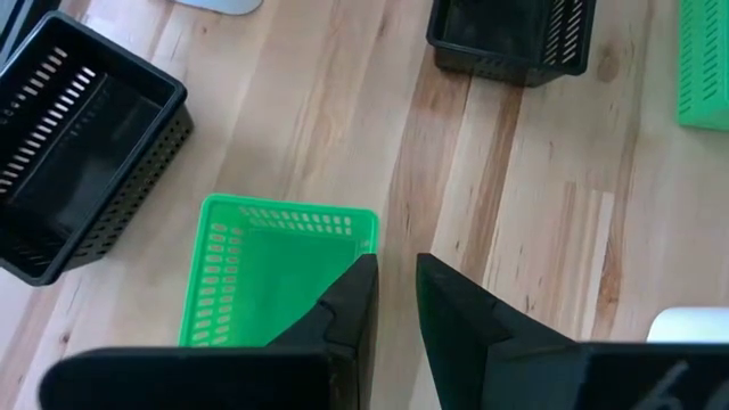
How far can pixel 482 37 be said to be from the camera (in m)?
0.320

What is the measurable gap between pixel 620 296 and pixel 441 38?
25.0 centimetres

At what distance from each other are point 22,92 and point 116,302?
0.167 metres

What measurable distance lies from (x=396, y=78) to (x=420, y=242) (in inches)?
5.56

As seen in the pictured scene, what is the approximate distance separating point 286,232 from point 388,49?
18.0cm

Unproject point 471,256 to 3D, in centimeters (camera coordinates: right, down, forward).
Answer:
(8.2, 3.9, 29.2)

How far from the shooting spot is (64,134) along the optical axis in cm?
29.8

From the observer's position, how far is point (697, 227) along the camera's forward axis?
0.297m

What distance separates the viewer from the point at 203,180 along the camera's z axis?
0.300 metres

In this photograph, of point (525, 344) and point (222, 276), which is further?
point (222, 276)

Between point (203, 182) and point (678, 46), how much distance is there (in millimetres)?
427

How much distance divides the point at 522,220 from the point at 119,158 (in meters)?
0.332

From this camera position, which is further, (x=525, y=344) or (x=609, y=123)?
(x=609, y=123)

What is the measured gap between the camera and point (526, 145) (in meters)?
0.307

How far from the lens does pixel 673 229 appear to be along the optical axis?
297mm

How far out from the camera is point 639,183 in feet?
0.992

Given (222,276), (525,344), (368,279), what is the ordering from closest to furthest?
(525,344), (368,279), (222,276)

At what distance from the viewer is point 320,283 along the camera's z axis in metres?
0.287

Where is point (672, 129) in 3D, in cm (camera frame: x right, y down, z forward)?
(26.0, -6.7, 31.1)

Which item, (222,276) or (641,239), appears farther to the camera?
(641,239)

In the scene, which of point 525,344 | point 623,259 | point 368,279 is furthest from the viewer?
point 623,259

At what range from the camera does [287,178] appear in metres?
0.301

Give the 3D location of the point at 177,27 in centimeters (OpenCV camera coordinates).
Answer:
(-16.7, -15.8, 32.1)
